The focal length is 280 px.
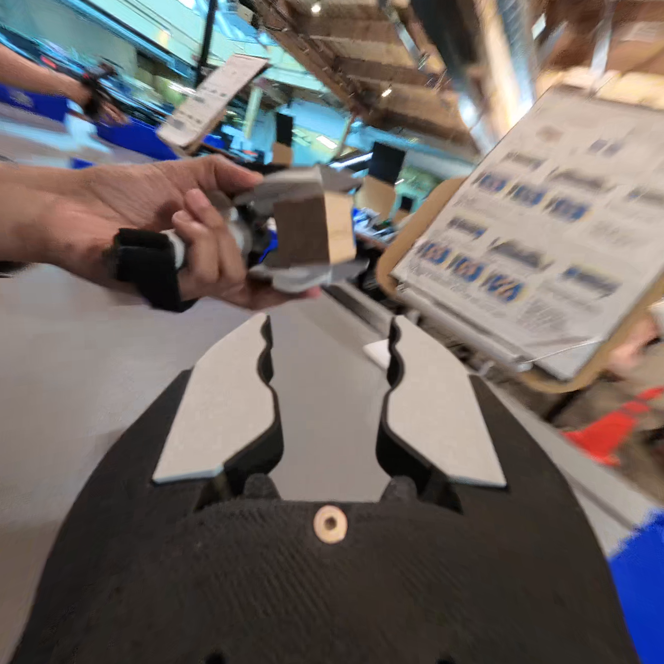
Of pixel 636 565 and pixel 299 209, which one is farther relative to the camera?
pixel 636 565

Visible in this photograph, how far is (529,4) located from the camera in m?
2.31

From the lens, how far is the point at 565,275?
378 millimetres

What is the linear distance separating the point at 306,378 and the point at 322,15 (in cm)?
727.3

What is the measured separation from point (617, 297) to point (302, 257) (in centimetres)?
41.8

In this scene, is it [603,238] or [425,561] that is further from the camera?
[603,238]

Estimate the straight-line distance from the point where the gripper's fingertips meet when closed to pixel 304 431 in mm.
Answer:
198

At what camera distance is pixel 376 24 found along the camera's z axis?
177.16 inches

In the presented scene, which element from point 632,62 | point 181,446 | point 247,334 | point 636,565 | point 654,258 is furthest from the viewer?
point 632,62

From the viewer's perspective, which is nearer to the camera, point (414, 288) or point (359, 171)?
point (414, 288)

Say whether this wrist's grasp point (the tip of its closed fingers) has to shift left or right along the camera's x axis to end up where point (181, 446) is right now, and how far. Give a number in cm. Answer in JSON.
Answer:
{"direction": "left", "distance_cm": 3.6}

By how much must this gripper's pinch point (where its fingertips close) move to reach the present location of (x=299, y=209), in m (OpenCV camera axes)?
(-0.019, -0.068, 0.023)

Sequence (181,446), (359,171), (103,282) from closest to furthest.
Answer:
(181,446), (103,282), (359,171)

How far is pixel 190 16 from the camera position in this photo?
4605 mm

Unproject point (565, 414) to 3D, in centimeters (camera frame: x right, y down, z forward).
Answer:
(249.4, 87.7, 297.4)

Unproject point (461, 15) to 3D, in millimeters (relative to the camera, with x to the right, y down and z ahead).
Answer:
(1286, -3146, 2765)

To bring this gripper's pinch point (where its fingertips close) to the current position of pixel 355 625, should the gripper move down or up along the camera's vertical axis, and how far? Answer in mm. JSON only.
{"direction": "down", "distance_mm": 49}

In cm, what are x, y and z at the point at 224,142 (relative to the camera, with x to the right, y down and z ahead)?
(-163.0, -288.4, 424.3)

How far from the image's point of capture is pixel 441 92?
487.3cm

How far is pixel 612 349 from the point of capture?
34.8cm

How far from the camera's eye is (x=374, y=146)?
6.471ft

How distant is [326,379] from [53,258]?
12.17 inches

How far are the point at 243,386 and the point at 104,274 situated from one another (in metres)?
0.13

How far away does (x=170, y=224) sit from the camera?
0.604ft

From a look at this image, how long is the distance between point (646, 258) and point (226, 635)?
1.765 ft

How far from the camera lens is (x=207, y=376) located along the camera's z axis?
89 millimetres

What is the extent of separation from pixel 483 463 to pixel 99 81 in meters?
1.44
